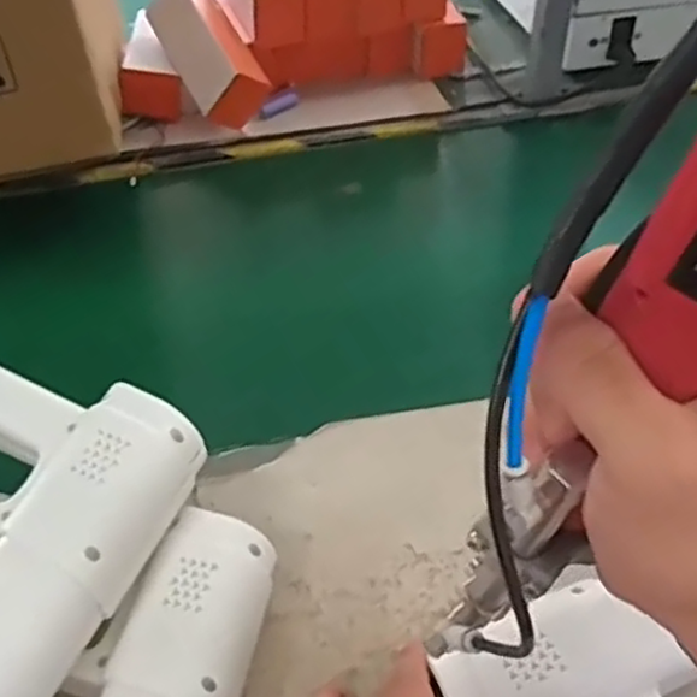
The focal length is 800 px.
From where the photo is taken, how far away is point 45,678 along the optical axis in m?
0.380

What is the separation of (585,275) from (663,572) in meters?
0.085

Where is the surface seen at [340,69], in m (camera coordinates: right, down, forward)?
(-0.011, -0.343, 0.978)

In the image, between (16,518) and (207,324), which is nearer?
(16,518)

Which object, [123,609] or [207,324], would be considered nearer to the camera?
[123,609]

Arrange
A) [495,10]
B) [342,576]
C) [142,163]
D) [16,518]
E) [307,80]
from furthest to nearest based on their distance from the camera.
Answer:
1. [495,10]
2. [307,80]
3. [142,163]
4. [342,576]
5. [16,518]

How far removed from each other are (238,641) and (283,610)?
64 mm

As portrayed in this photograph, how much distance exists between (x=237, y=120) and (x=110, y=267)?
0.225 metres

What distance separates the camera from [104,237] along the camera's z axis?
2.984ft

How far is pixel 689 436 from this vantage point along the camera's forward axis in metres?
0.208

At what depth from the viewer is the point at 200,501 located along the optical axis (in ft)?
1.732

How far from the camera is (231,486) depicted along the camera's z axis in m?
0.538

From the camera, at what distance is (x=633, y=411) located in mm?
208

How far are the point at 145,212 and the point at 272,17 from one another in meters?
0.260

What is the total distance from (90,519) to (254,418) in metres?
0.556

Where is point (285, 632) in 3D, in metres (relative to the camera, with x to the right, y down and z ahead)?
(-0.037, 0.166, 0.473)

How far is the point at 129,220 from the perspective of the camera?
91.1cm

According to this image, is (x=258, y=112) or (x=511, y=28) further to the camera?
(x=511, y=28)

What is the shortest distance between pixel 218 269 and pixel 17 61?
31.7 centimetres

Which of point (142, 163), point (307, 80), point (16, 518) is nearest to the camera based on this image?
point (16, 518)

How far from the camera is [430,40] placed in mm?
927

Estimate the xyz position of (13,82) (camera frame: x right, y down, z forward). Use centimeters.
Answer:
(-30.3, -24.1, 70.8)

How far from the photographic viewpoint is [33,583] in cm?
39.0
